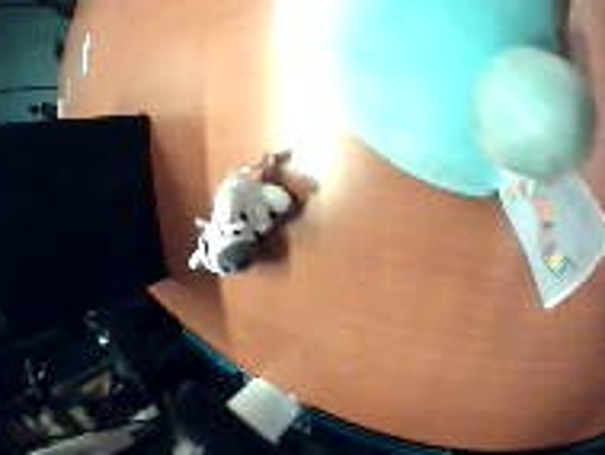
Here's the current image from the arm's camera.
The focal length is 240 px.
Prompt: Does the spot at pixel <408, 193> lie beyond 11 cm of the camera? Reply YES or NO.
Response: YES.

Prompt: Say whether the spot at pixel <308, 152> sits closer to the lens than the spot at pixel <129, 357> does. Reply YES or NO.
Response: YES.

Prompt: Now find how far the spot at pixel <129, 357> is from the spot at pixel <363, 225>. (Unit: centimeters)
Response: 101.0

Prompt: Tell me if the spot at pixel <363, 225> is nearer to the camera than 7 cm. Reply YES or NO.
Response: NO.

